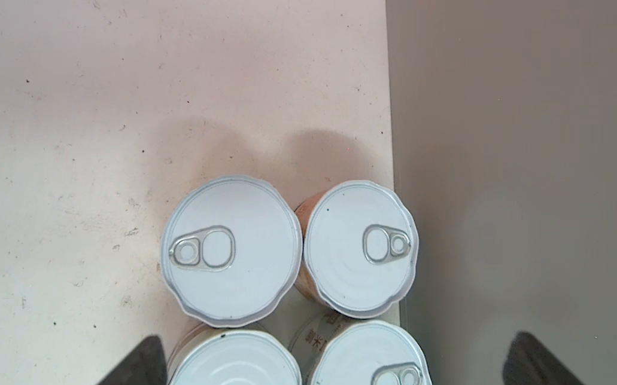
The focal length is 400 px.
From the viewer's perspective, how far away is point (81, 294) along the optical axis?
0.260 m

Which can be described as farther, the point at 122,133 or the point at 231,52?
the point at 231,52

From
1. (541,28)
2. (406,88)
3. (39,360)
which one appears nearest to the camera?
(541,28)

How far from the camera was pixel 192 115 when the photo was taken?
289 mm

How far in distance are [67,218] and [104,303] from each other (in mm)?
54

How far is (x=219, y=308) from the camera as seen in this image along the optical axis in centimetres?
22.2

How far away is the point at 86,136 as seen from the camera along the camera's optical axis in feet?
0.886

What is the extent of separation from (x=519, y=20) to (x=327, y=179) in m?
0.167

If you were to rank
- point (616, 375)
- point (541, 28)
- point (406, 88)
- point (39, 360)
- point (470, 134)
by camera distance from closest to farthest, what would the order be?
point (616, 375) < point (541, 28) < point (470, 134) < point (39, 360) < point (406, 88)

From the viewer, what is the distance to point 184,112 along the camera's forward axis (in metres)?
0.288

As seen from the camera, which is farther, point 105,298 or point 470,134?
point 105,298

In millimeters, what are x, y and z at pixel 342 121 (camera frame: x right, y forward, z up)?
(28, 319, 55)

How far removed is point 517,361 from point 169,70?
0.890ft

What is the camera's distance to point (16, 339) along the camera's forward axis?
250 millimetres

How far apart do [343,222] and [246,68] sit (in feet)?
0.456

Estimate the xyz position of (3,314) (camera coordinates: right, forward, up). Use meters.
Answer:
(-0.171, 0.250, -0.061)

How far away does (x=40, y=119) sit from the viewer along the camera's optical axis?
264 millimetres

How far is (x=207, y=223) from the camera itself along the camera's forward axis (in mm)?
225

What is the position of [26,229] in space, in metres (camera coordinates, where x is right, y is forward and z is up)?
(-0.167, 0.256, -0.018)

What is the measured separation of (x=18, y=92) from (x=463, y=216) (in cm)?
28.6

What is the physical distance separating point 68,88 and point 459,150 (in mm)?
256

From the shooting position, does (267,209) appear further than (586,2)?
Yes

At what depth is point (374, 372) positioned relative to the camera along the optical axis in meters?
0.241
